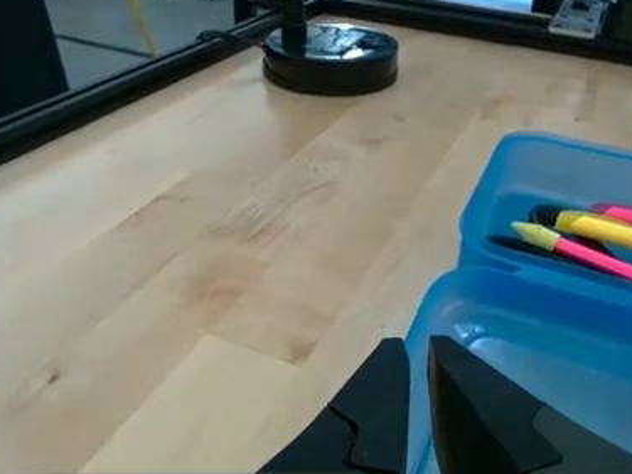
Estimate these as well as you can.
Depth-wise, of point (x=346, y=407) and point (x=42, y=240), the nearer is point (x=346, y=407).
Comparing how far point (x=346, y=14) and point (x=118, y=211) are from the camera, the nearer is point (x=118, y=211).
Point (x=415, y=12) is at a depth of 660 mm.
